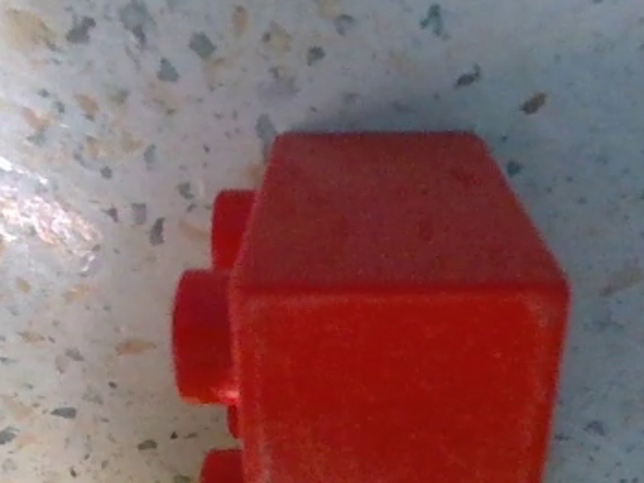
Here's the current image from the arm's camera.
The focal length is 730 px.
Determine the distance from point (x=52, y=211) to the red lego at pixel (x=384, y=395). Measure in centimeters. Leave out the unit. 4.2
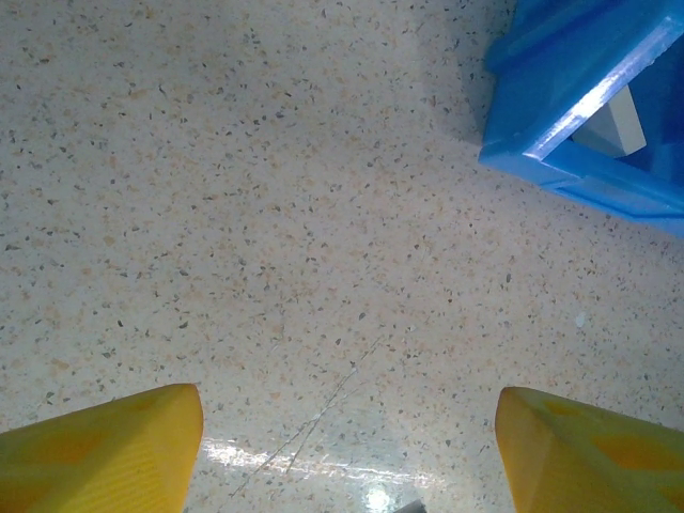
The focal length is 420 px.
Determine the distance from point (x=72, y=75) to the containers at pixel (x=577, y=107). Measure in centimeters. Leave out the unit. 21.6
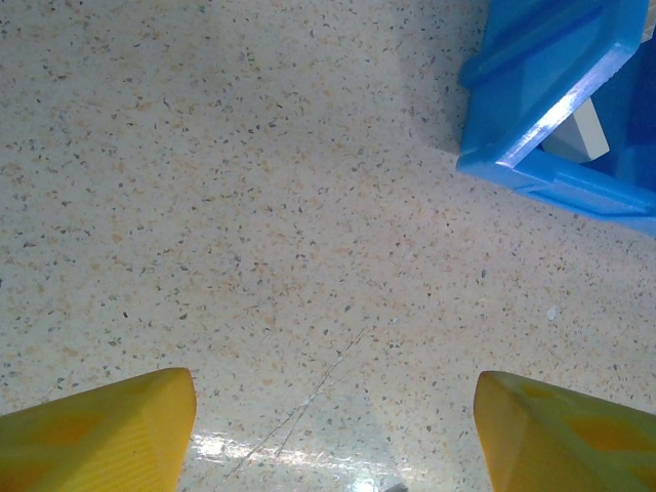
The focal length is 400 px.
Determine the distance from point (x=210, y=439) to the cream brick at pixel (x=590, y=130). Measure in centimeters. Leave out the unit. 28.4
